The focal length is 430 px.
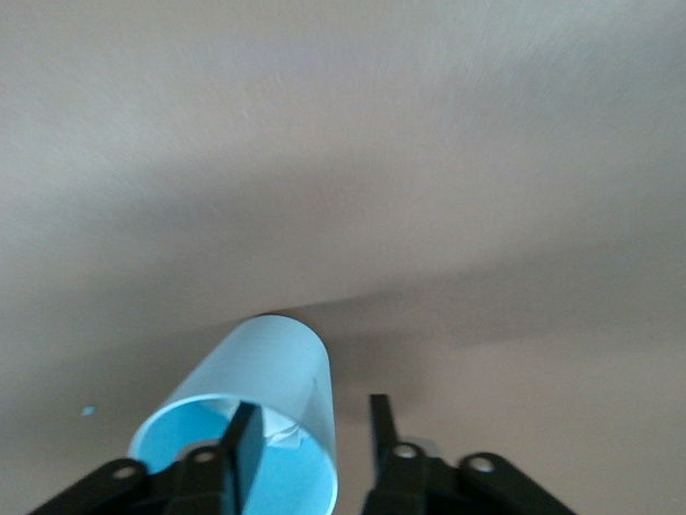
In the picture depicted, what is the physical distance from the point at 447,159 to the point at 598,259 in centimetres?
8.7

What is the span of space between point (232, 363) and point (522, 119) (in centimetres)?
15.6

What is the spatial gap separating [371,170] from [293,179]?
3.6cm

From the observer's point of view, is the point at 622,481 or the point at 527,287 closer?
the point at 527,287

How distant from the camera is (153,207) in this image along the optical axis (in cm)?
20.1

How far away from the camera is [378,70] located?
17.7cm

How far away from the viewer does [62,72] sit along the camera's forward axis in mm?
183

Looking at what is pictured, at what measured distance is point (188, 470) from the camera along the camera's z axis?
0.356 feet

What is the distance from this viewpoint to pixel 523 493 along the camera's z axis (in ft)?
0.32

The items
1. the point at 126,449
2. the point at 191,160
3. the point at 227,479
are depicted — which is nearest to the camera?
the point at 227,479

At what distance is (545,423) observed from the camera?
0.23m

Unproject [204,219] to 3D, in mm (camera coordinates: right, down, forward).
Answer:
(-66, -18, 202)

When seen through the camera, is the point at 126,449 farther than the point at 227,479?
Yes

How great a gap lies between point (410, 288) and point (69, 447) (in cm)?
22.3

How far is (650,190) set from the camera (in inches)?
7.36

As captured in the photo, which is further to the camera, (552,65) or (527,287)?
(527,287)

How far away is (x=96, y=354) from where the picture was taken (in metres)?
0.23

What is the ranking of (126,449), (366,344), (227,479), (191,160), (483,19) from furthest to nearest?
(126,449) > (366,344) > (191,160) > (483,19) > (227,479)

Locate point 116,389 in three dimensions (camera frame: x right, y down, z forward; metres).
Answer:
(-0.126, 0.073, 0.235)

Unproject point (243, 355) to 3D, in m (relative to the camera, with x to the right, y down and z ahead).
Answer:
(-0.040, 0.040, 0.171)

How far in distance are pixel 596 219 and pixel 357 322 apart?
12.2 cm

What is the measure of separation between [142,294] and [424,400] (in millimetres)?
158

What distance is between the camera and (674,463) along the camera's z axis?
233 millimetres
